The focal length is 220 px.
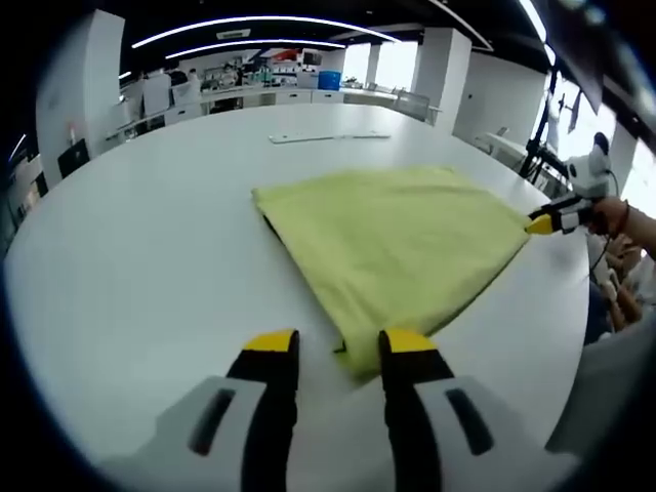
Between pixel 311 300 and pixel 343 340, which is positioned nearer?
pixel 343 340

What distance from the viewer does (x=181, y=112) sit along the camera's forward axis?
139.7 cm

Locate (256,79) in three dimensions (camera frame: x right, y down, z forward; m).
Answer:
(-2.007, -4.078, 3.990)

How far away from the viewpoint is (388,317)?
14.0 centimetres

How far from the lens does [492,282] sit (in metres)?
0.175

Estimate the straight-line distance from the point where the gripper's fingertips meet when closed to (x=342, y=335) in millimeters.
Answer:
9

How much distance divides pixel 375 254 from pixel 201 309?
14.8 centimetres

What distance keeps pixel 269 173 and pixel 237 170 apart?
5.6 cm

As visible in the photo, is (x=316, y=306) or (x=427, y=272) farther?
(x=427, y=272)

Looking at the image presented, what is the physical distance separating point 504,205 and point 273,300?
400 mm

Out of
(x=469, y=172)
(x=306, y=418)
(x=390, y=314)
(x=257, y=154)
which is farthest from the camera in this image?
(x=469, y=172)

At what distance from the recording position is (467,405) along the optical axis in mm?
46

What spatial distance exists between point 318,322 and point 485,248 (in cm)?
20.2

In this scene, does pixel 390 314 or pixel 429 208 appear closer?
pixel 390 314

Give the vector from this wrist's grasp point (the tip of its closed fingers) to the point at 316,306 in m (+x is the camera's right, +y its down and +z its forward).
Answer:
(-0.012, -0.006, 0.021)

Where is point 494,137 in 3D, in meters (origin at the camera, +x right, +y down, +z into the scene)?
(1.607, -1.075, 1.588)

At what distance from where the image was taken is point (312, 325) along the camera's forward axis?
135 millimetres

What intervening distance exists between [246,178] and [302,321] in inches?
8.68

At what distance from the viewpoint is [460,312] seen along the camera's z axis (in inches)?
5.84

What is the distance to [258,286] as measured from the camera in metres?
0.153

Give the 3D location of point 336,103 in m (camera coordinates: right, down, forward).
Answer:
(-0.007, -1.585, 2.091)

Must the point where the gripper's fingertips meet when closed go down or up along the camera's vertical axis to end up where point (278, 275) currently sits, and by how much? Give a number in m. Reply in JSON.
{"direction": "up", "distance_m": 0.026}

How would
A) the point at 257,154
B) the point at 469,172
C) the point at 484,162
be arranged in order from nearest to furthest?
the point at 257,154 < the point at 469,172 < the point at 484,162

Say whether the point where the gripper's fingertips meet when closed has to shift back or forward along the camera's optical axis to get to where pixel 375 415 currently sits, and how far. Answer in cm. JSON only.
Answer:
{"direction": "back", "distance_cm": 3.2}

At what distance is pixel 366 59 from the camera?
4.284 m

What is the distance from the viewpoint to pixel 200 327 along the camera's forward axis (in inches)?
4.71

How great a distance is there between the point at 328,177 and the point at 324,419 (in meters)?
0.262
